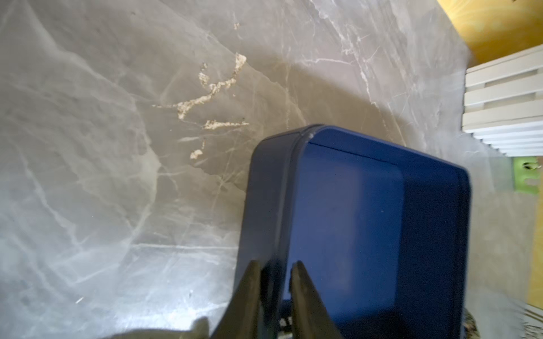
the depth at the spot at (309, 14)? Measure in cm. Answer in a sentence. From the viewpoint of this photo, the spot at (309, 14) is 16.1 centimetres away.
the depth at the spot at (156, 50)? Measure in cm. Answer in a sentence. From the viewpoint of this photo, the spot at (156, 50) is 11.3 centimetres away.
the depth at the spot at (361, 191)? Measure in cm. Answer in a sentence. From the viewpoint of this photo, the spot at (361, 191) is 18.3 centimetres away.
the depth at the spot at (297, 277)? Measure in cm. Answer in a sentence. From the viewpoint of this photo, the spot at (297, 277) is 7.9 centimetres away.
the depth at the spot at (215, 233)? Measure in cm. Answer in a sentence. From the viewpoint of this photo, the spot at (215, 233) is 12.8 centimetres away.
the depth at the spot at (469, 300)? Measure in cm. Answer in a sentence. From the viewpoint of this photo, the spot at (469, 300) is 30.1 centimetres away.
